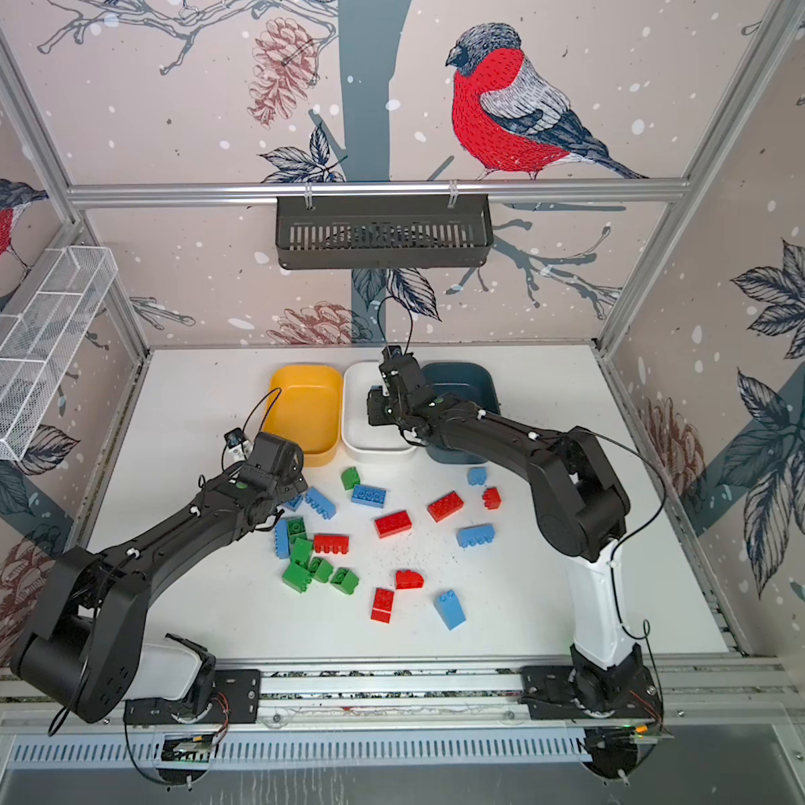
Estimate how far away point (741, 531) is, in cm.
83.7
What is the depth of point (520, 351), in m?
1.255
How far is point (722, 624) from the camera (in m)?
0.829
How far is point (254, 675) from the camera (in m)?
0.760
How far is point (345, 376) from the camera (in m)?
1.089
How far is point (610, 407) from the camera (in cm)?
111.3
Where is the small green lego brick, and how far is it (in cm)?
(350, 477), 97.4 cm
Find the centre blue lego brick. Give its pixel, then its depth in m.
(363, 494), 0.949 m
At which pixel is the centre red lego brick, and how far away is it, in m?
(491, 496), 0.940 m
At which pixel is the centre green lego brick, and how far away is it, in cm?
(301, 549), 87.7 cm
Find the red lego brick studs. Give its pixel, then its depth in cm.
(323, 543), 88.4 cm
